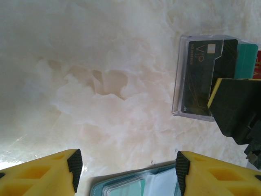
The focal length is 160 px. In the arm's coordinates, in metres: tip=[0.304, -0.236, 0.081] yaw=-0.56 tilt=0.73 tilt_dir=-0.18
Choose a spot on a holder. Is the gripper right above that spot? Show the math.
Holder: pixel (134, 188)
Going straight down, the gripper lands at: (81, 125)
Gap right in the image ≈ 0.055 m
Gap up in the image ≈ -0.087 m
Image right, in the arm's axes = (cos(yaw), sin(yaw)) = (cos(-0.56), sin(-0.56)) = (0.847, -0.531)
Image up, in the arm's axes = (-sin(yaw), cos(yaw)) = (0.531, 0.847)
Move = gap right · image right + gap up · image up = 0.055 · (0.847, -0.531) + (-0.087) · (0.531, 0.847) = (0.000, -0.103) m
New position = tip + move = (0.304, -0.236) + (0.000, -0.103) = (0.304, -0.339) m
Length of the move = √(0.000² + (-0.103)²) = 0.103 m
Lined up (within 0.02 m)? 0.103 ≥ 0.02, so no
